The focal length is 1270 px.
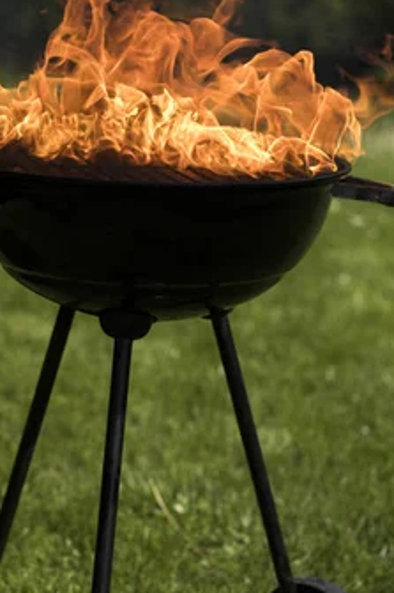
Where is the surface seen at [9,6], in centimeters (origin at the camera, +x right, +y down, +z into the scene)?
(-263, -406, 1779)

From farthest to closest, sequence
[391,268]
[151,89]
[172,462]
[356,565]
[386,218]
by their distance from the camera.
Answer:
[386,218]
[391,268]
[172,462]
[356,565]
[151,89]

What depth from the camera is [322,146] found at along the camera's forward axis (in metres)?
2.86

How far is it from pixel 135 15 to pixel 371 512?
1936 mm

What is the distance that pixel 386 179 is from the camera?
9.98 metres

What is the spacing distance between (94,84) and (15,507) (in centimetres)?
103

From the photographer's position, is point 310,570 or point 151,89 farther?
point 310,570

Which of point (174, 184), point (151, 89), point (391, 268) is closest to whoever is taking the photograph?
point (174, 184)

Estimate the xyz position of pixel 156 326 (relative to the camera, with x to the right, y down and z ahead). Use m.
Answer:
(-0.19, 0.14, 5.96)

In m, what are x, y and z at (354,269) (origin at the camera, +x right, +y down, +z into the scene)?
(0.90, -0.15, 7.26)

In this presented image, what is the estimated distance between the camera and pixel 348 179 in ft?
9.60

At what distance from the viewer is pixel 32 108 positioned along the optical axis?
8.91ft

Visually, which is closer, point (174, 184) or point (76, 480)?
point (174, 184)

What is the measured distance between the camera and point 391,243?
26.3 feet

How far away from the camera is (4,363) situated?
5375 mm

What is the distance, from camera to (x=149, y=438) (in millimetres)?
4678

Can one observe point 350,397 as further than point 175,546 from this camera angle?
Yes

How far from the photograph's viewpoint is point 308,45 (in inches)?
712

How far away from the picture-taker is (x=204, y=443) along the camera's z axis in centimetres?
464

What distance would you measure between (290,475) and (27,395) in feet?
4.07

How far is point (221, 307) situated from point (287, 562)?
2.38 feet

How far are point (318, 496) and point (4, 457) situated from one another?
3.65 feet

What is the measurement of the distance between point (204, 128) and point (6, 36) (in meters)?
16.2
